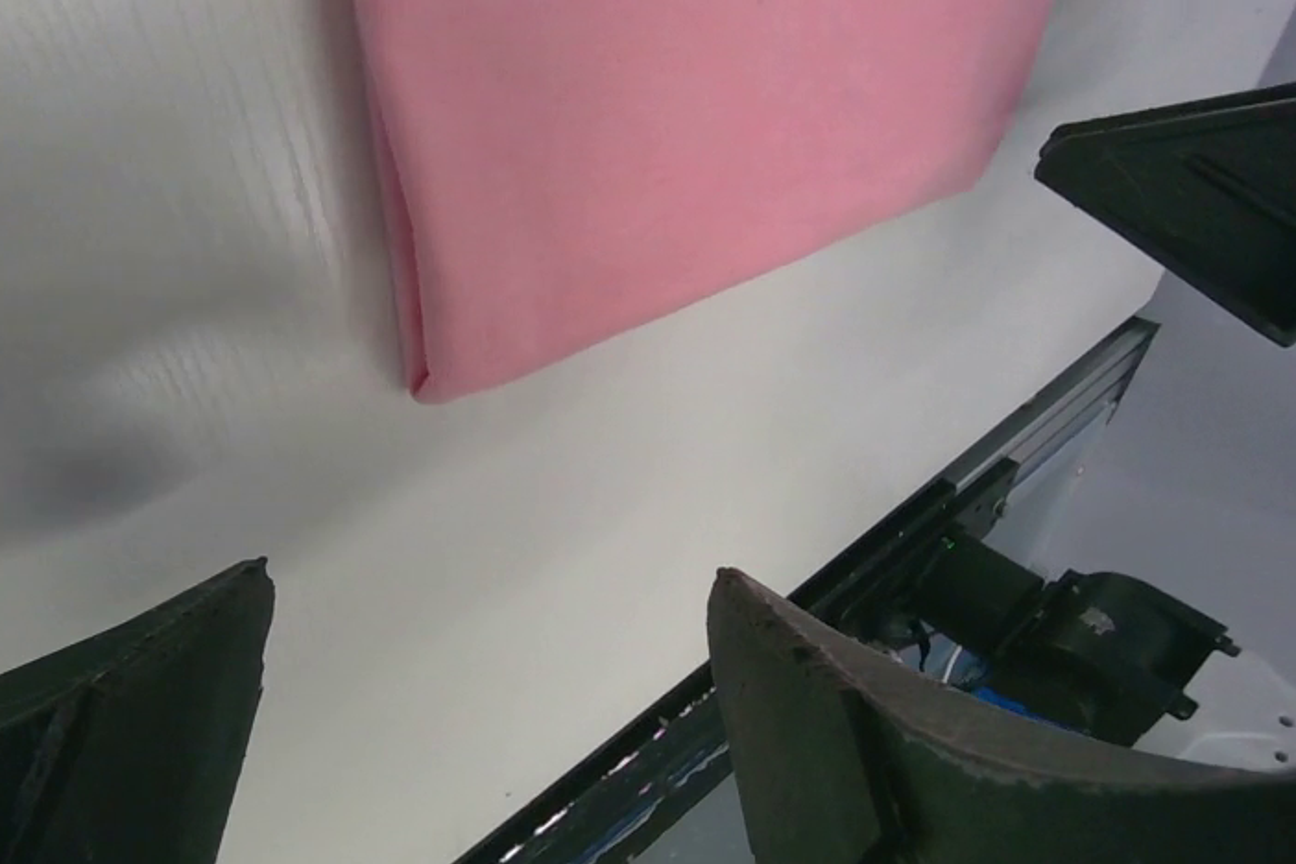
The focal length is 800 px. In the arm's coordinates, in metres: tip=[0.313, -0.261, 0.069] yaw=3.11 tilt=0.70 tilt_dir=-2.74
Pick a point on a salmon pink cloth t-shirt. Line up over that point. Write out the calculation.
Salmon pink cloth t-shirt: at (637, 146)
Going straight down, the gripper lands at: (357, 456)
Gap right in the image: about 0.076 m
Gap up in the image: about 0.060 m
Image right, in the arm's axes = (cos(yaw), sin(yaw)) = (cos(3.11), sin(3.11)) = (-1.000, 0.032)
Image up, in the arm's axes = (-sin(yaw), cos(yaw)) = (-0.032, -1.000)
Move = gap right * image right + gap up * image up = 0.076 * (-1.000, 0.032) + 0.060 * (-0.032, -1.000) = (-0.078, -0.058) m
Target = tip + move = (0.313, -0.261) + (-0.078, -0.058) = (0.235, -0.319) m
Distance to move = sqrt((-0.078)^2 + (-0.058)^2) = 0.097 m
Already lined up (within 0.02 m)? 0.097 >= 0.02, so no
